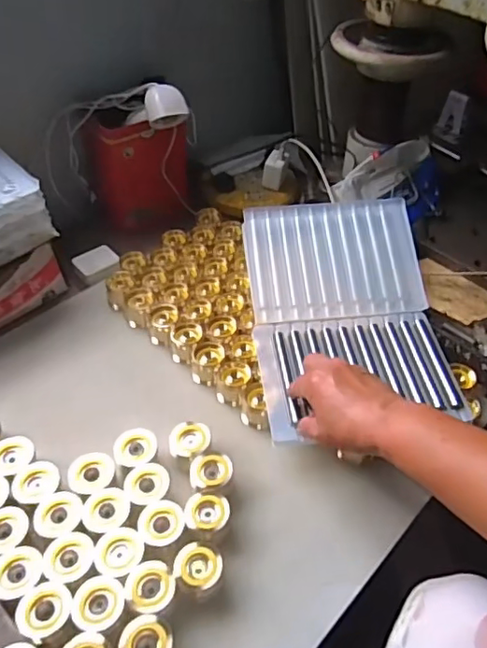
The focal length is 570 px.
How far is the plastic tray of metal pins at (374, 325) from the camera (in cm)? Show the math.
Endpoints: (270, 207), (297, 442)
Physical span ≈ 28.6 cm
Apparent span = √((297 - 270)² + (442 - 207)²) = 237 px
Depth = focal length · physical span / apparent span = 570 · 28.6 / 237 = 68.8 cm
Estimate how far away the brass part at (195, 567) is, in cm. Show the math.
Endpoints: (197, 542), (198, 593)
Physical span ≈ 4.4 cm
Apparent span = √((198 - 197)² + (593 - 542)²) = 51 px
Depth = focal length · physical span / apparent span = 570 · 4.4 / 51 = 49.2 cm
